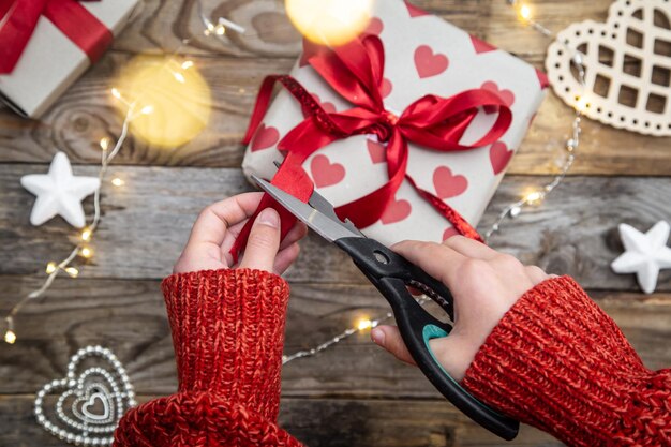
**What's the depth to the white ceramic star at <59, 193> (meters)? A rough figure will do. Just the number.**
0.78

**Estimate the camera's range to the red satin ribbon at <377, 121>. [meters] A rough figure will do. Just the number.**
0.73

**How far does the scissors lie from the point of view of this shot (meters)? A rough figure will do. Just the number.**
0.61

